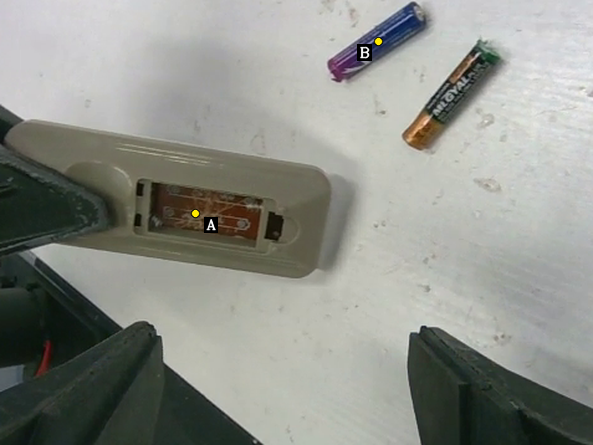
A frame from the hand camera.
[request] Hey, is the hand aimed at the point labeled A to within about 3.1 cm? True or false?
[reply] false
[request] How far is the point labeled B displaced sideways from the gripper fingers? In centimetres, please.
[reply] 3.6 cm to the right
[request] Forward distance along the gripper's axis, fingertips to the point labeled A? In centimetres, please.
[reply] ~7.8 cm
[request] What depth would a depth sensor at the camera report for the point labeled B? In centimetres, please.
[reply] ~21.2 cm
